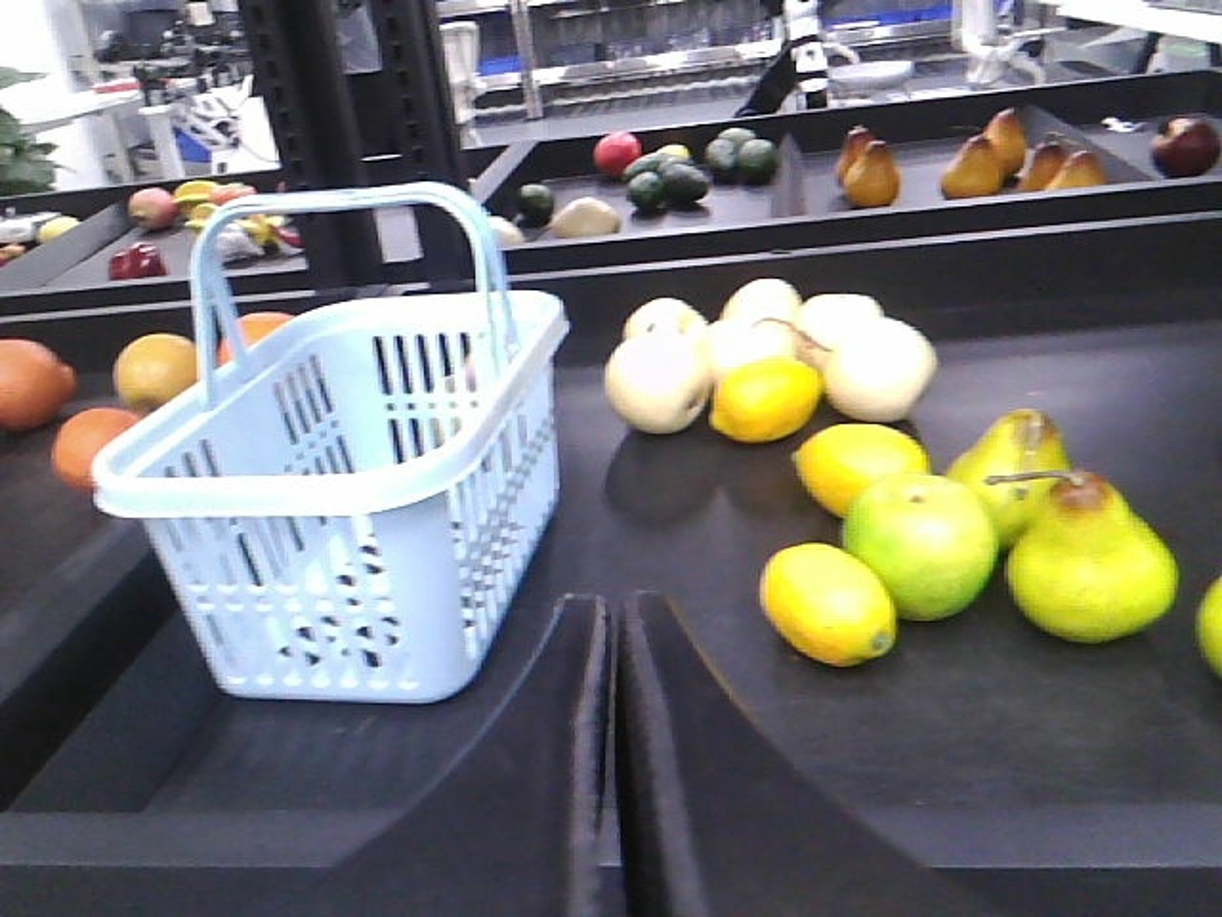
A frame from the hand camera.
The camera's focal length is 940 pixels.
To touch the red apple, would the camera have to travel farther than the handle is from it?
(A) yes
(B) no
A
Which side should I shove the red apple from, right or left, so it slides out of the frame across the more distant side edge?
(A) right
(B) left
B
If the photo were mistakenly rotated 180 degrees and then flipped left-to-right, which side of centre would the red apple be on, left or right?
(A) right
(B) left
B
